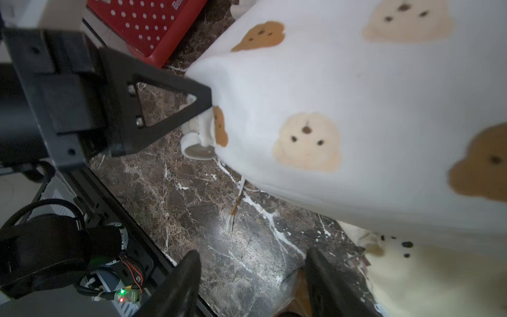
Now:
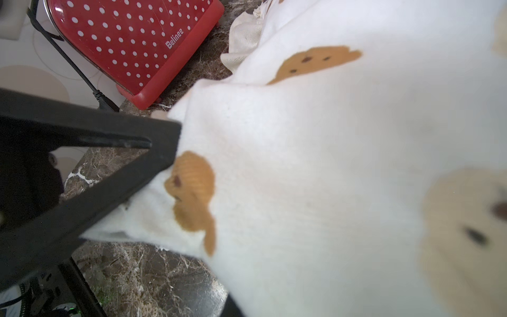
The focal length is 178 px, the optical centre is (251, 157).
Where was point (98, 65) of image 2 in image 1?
[114, 28]
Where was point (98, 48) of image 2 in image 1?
[112, 12]
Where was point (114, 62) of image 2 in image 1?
[127, 25]
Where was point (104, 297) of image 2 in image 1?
[140, 219]
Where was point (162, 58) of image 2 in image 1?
[169, 20]
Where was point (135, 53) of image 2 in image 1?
[144, 15]
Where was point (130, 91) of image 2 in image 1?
[143, 53]
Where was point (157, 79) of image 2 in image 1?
[165, 41]
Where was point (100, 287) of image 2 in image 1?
[137, 213]
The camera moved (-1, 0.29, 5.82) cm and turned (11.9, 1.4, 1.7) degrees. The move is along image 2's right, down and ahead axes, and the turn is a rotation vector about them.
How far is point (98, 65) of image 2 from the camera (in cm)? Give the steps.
Same point in image 1: (114, 28)
Lens distortion: small, but non-square pixels can throw off triangulation
Depth by eye ≈ 29.0 cm
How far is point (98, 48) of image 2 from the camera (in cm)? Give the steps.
Same point in image 1: (112, 12)
Lens distortion: small, but non-square pixels can throw off triangulation
Depth by eye ≈ 28.0 cm
